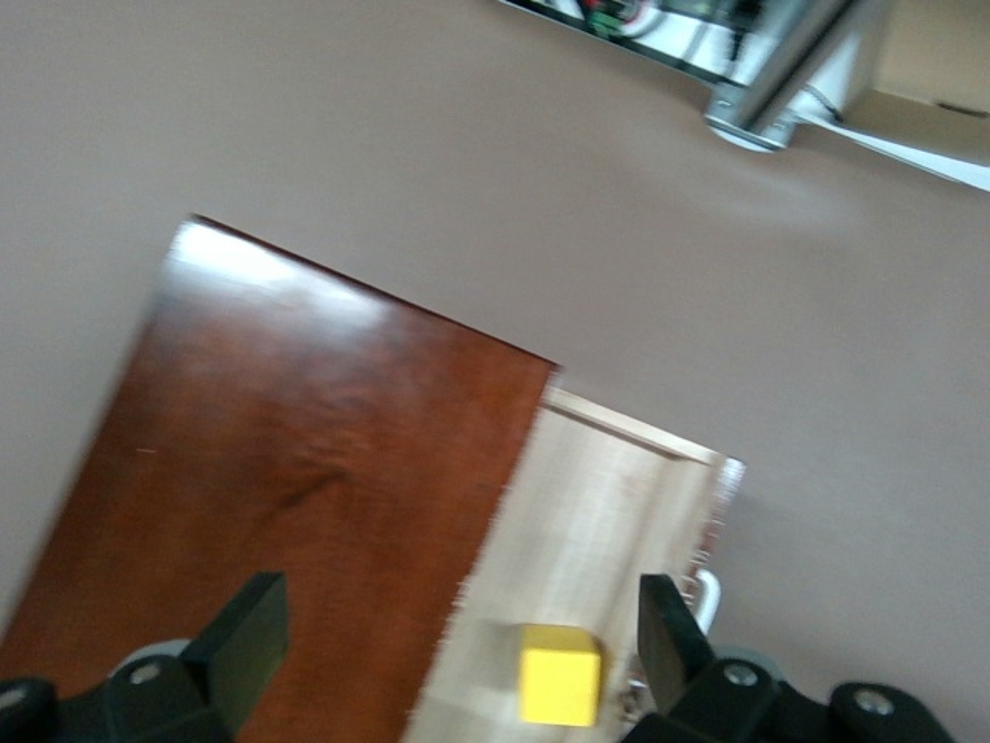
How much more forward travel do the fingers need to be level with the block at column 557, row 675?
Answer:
~220mm.
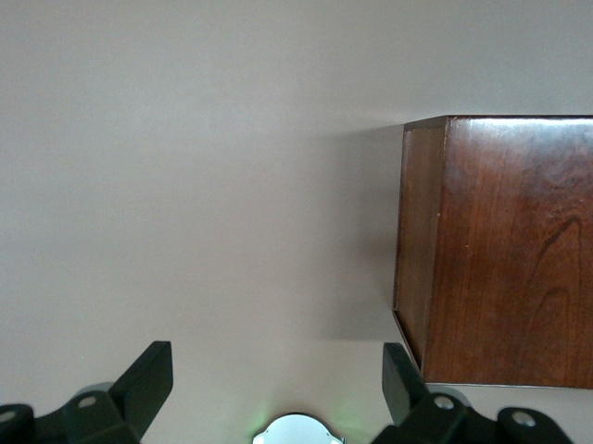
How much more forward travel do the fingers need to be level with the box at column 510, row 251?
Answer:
~265mm.
